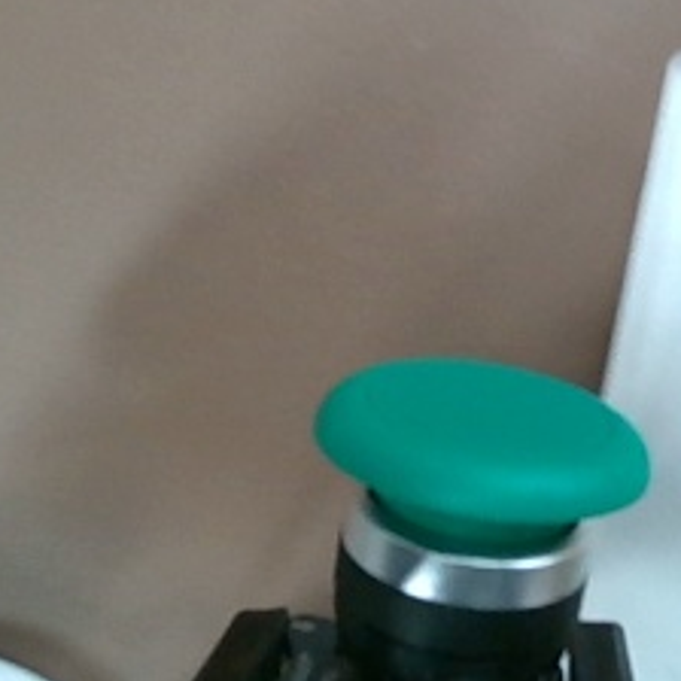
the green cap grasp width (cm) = 3.7
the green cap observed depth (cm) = 13.2
